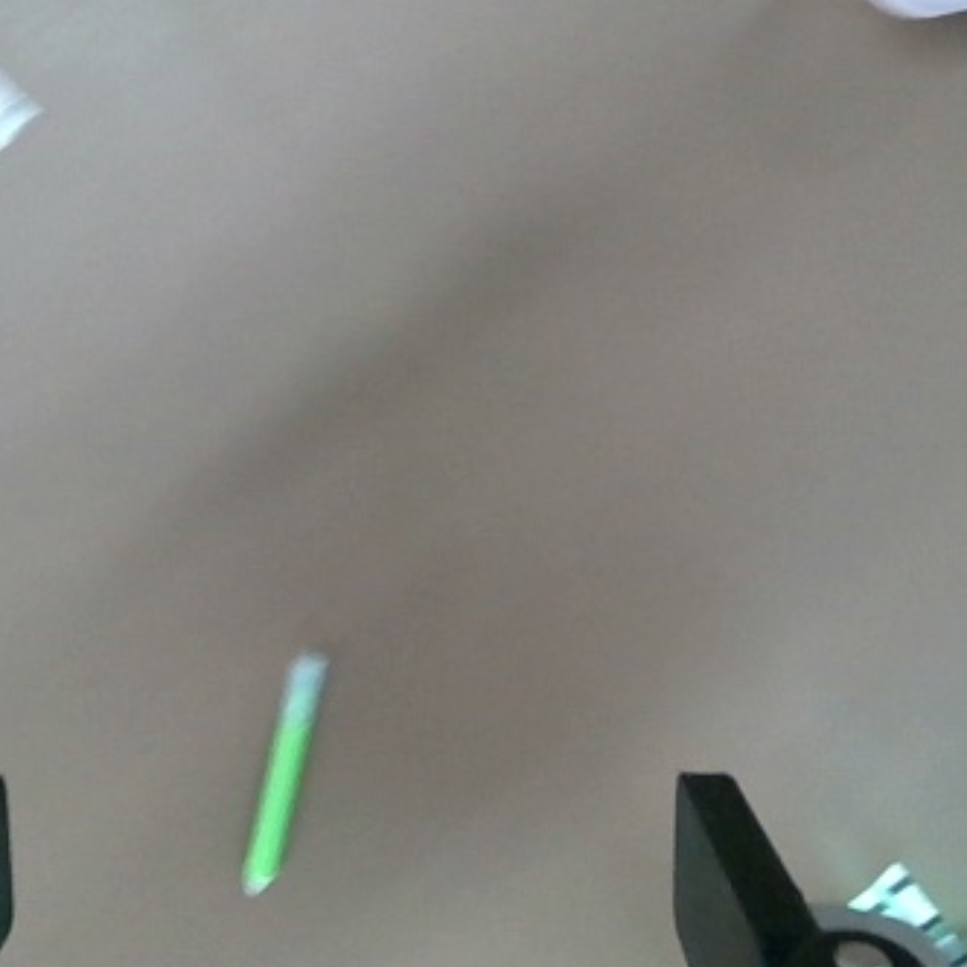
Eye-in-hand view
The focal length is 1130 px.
[request] lateral offset of the green pen from the gripper fingers? (Unit: millimetres) Roughly is fine. Digits only. Use signs: + is right.
[reply] -62
[request] What is the depth gap between the gripper fingertips and the green pen, along the approach direction only? (Unit: millimetres) Roughly is fine. Digits only.
[reply] 406
